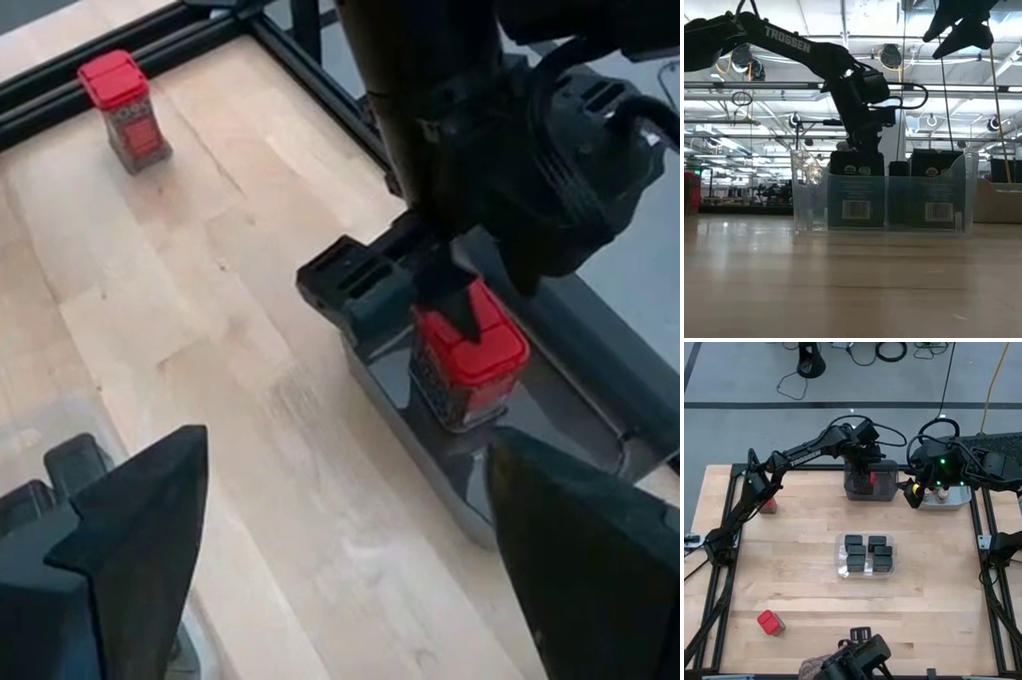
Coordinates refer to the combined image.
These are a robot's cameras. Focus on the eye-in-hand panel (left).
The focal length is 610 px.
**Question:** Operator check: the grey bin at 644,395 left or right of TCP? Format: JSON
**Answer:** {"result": "right"}

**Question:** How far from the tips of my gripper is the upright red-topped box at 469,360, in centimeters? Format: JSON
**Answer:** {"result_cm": 25.6}

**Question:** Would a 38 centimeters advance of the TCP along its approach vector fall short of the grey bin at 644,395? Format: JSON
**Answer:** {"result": false}

